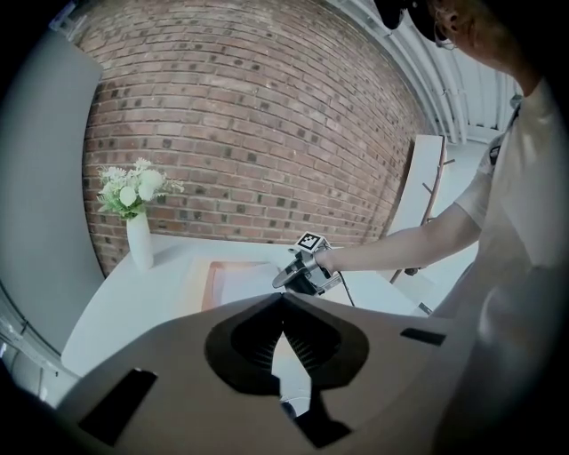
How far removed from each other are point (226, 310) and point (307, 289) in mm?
315

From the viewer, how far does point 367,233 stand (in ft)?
3.552

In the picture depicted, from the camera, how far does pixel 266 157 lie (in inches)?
22.08

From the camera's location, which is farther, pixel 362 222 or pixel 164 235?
pixel 362 222

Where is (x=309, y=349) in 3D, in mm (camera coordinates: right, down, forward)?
(19, 83, 72)

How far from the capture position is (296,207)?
28.37 inches

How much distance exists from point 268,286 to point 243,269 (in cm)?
10.7

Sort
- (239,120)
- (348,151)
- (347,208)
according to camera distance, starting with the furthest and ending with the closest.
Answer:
(347,208) > (348,151) > (239,120)

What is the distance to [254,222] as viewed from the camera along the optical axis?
669mm

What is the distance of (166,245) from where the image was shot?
0.461m

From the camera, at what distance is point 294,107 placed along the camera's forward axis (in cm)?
50.0

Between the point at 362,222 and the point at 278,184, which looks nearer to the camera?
the point at 278,184

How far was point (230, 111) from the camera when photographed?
42.7 cm

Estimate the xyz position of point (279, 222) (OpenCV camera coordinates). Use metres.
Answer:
(-0.012, -0.030, 0.722)

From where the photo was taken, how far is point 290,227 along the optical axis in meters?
0.760

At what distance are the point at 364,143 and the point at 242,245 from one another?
0.972m

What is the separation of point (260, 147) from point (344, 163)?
0.503 metres

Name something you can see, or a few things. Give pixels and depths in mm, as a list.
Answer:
- paper (244, 284): 411 mm
